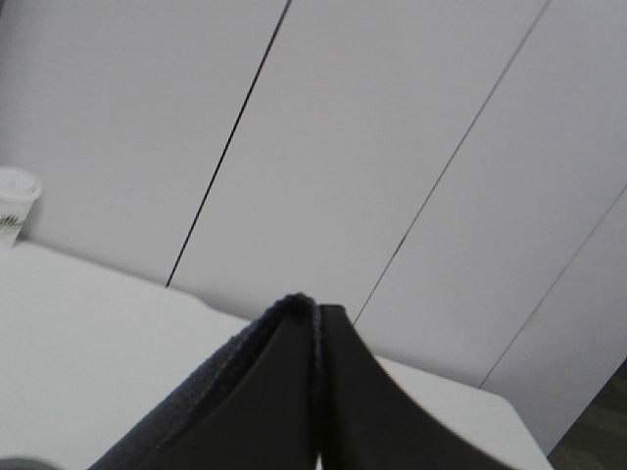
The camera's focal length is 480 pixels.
the paper cup at (16, 201) compared to the spot at (526, 346), nearer	paper cup at (16, 201)
3D dist the paper cup at (16, 201) to the spot at (29, 316) (inches)	8.5
measured depth of the spot at (259, 149) (inches)	35.3
the spot at (556, 198) observed depth (inches)	40.3
the spot at (127, 49) camera depth (inches)	31.7
